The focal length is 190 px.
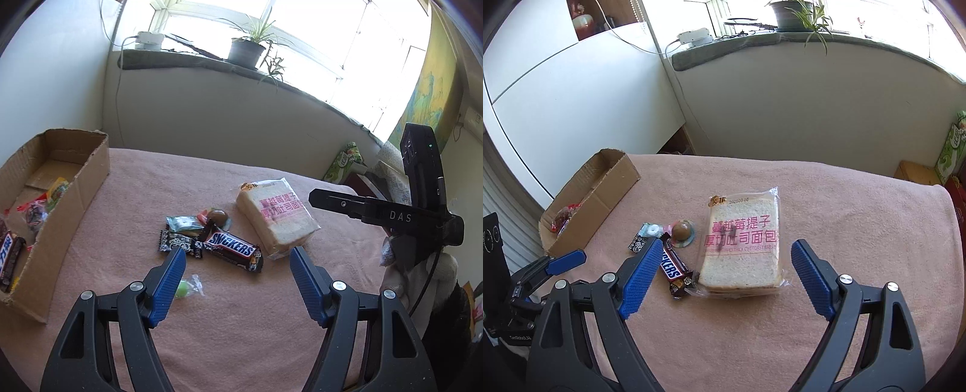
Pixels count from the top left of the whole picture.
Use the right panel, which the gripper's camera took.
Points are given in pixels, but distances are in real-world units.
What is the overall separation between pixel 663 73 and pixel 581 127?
41.1 cm

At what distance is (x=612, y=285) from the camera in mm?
63

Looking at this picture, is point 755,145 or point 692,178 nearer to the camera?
point 692,178

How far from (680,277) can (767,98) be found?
600 millimetres

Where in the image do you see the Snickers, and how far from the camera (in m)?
(674,268), 0.192 m

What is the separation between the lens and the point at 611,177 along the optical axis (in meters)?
0.30

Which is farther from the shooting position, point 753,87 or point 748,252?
point 753,87

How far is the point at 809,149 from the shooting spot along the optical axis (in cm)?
65.1

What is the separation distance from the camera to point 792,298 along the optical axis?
0.15m

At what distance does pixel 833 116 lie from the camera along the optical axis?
0.52m

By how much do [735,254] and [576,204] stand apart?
0.43 m

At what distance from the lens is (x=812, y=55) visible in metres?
0.40

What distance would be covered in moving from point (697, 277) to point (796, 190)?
0.552 ft

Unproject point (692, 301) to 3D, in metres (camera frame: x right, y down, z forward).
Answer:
(-0.037, 0.124, 0.177)

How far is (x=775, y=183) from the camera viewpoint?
263 millimetres

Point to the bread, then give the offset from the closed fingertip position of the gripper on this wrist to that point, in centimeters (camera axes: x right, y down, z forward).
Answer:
(743,244), offset (1.6, 1.6, 4.4)

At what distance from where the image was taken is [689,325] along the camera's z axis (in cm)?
15.8

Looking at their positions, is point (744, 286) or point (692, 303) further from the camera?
point (692, 303)

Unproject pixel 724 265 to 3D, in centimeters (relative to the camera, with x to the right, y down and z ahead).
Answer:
(-0.1, 7.2, 17.0)
